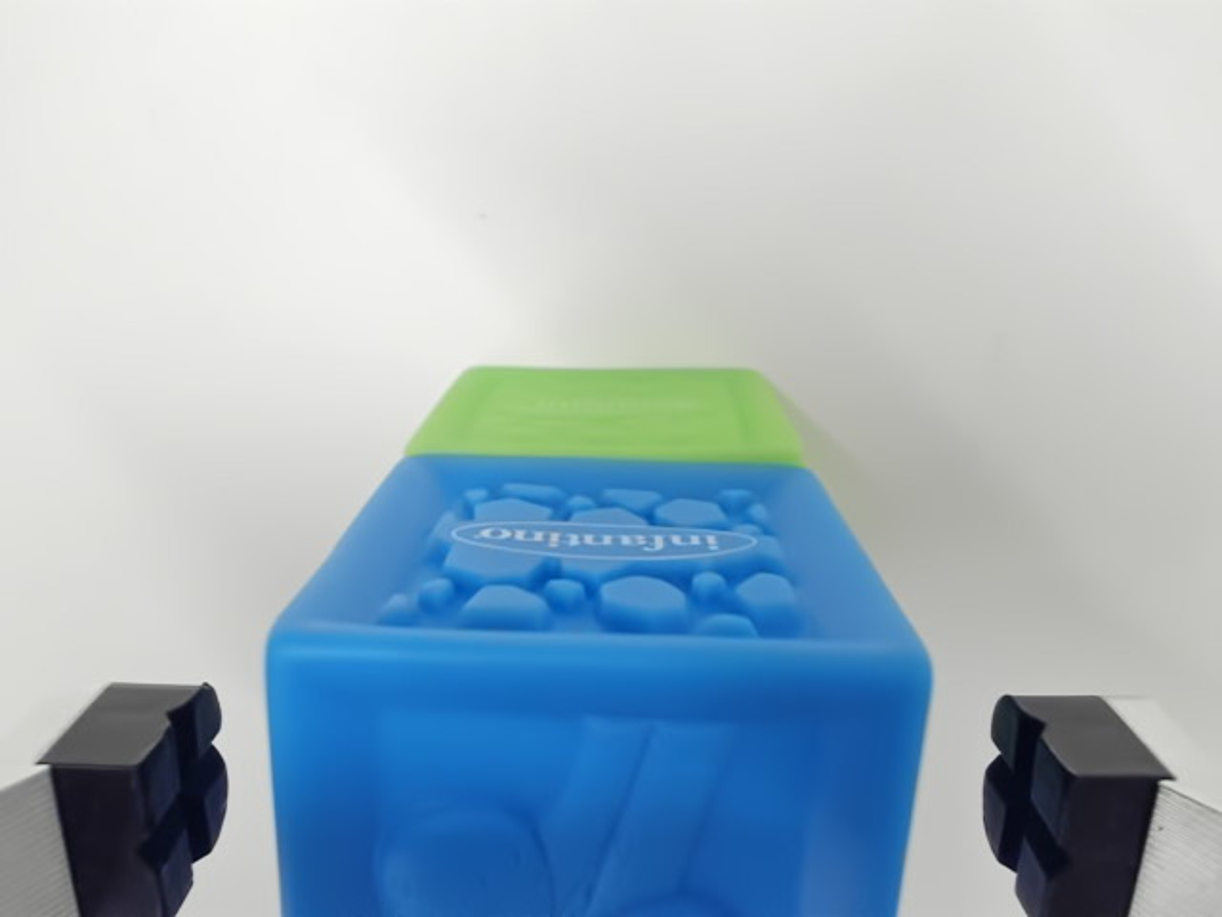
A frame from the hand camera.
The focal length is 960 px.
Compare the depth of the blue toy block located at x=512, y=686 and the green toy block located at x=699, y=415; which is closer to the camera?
the blue toy block
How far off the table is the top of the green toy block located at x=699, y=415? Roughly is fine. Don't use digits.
two inches
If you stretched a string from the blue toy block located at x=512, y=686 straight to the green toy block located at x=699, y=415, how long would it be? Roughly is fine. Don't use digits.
three inches
